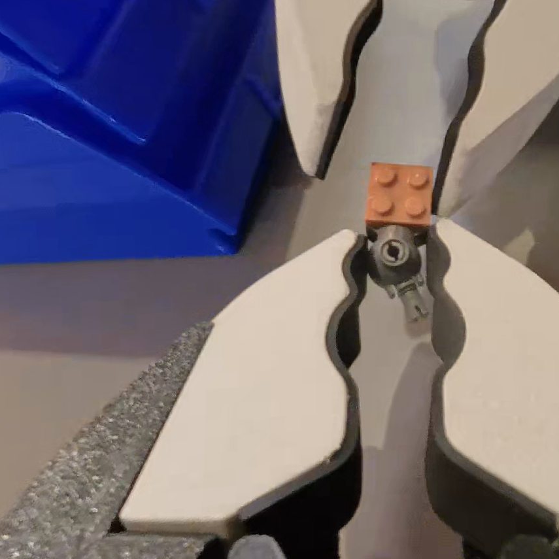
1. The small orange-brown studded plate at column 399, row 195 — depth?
5.0 inches
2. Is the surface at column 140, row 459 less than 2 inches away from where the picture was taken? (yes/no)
No
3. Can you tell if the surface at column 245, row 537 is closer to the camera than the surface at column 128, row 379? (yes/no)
Yes
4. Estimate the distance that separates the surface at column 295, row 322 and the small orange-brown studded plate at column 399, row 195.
2.0 inches
